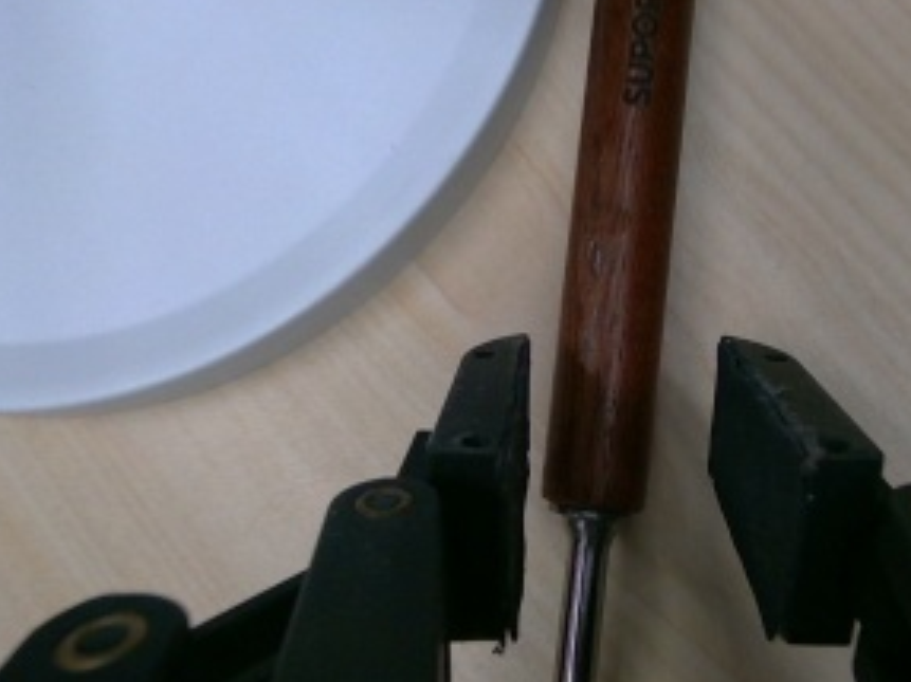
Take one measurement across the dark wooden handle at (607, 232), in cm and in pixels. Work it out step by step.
Real size: about 1.5 cm
Endpoints: (572, 228), (670, 239)
Size in pixels = sqrt((670 - 572)^2 + (239 - 228)^2) = 99 px
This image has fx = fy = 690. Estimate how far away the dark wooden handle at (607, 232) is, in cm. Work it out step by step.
Distance from the camera = focal length * real size / size in pixels = 690 * 1.5 / 99 = 10.5 cm
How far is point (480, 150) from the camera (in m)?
0.131
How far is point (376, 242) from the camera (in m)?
0.125
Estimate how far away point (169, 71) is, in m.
0.136
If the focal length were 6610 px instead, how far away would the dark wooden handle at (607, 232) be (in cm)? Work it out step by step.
Distance from the camera = focal length * real size / size in pixels = 6610 * 1.5 / 99 = 100.2 cm
